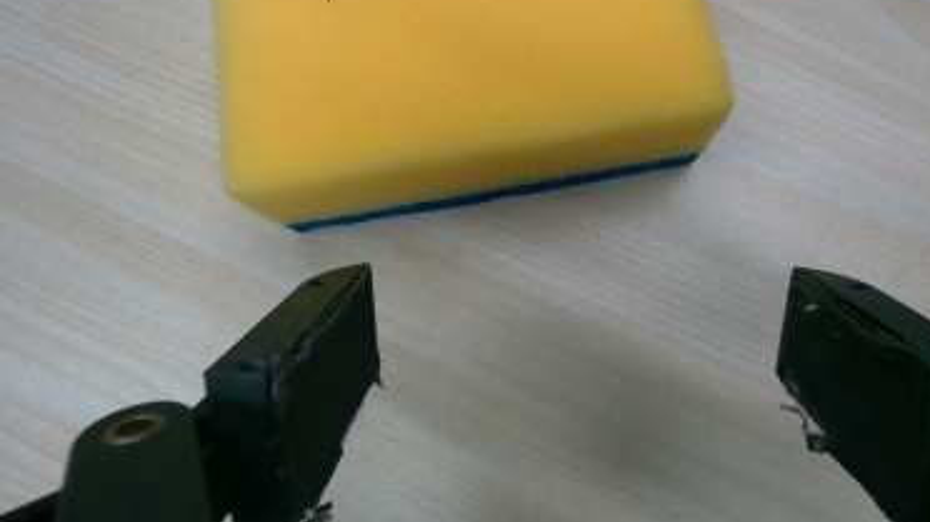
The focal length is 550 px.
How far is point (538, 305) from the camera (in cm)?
14.1
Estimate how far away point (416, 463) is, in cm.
13.4
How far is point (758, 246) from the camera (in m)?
0.144
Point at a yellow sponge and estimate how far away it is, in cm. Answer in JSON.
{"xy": [438, 83], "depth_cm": 11.8}
